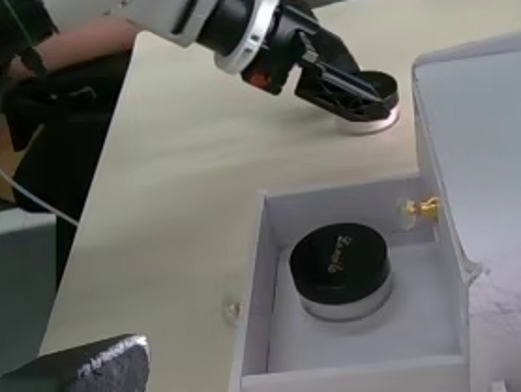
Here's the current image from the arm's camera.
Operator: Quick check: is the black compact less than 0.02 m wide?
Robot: no
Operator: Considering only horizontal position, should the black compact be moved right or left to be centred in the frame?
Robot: left
